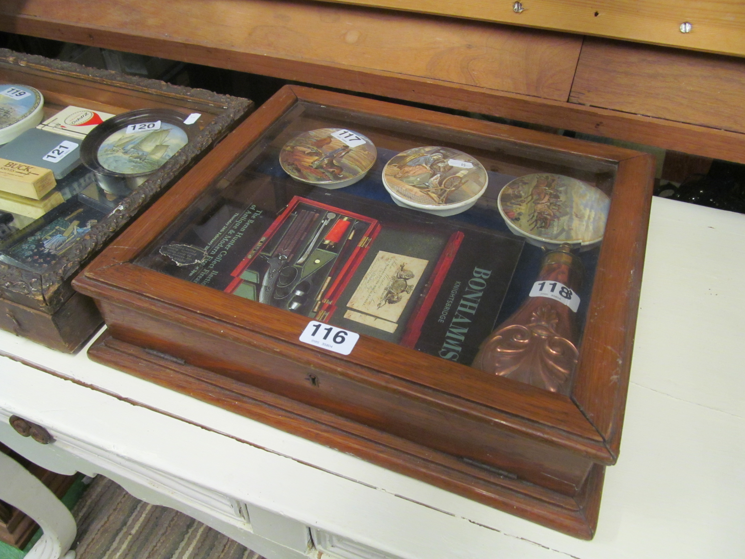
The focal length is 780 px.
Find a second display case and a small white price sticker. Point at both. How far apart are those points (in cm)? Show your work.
Second display case: at (396, 296), depth ≈ 70.7 cm
Small white price sticker: at (329, 338), depth ≈ 64.4 cm
Gap across the image ≈ 6.6 cm
Depth gap = 70.7 - 64.4 = 6.3 cm
Distance = sqrt(gap across the image^2 + depth gap^2) = sqrt(6.6^2 + 6.3^2) = 9.1 cm
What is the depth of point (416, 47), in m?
0.926
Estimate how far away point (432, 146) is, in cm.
85.3
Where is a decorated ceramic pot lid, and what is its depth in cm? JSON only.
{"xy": [134, 146], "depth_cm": 88.4}
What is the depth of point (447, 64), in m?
0.921
